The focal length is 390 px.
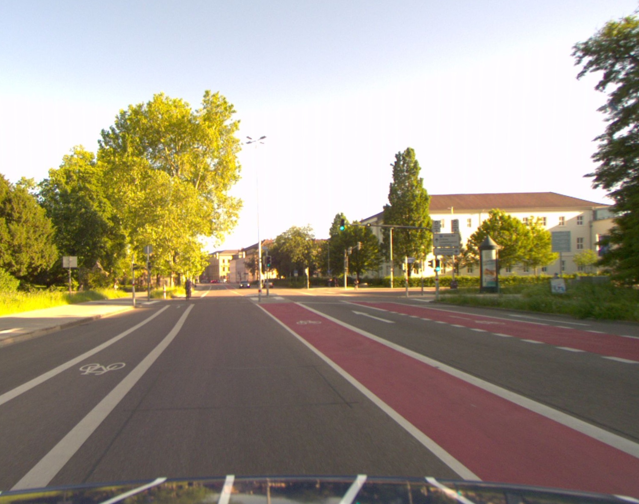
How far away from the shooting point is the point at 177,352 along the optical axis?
836 cm

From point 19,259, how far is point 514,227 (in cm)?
6635

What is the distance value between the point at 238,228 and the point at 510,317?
47033 mm

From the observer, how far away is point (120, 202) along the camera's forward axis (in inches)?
1925

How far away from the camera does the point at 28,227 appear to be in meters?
39.2

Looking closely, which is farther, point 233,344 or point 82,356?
point 233,344

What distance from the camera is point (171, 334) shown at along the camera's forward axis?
11124mm

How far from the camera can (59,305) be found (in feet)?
69.9

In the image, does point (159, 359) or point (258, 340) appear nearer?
point (159, 359)

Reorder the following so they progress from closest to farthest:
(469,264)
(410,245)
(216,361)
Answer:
(216,361), (410,245), (469,264)

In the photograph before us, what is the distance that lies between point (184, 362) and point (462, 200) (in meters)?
80.0

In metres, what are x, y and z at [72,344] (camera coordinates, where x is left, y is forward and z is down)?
(6.85, 9.39, 2.52)

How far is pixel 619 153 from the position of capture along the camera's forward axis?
26.0 m

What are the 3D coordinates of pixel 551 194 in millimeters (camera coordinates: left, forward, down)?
(-41578, 86897, -10483)

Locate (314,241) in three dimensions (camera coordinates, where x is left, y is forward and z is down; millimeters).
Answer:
(1726, 65215, -1618)

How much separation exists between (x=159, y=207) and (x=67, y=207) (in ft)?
60.0

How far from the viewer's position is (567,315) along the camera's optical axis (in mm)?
18329

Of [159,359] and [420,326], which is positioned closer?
[159,359]

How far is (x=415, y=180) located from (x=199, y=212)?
33.6 meters

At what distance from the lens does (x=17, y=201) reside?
38847mm

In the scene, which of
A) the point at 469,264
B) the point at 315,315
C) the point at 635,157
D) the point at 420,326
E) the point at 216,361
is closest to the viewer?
the point at 216,361

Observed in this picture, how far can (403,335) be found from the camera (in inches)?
435

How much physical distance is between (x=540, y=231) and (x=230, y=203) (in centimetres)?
4593
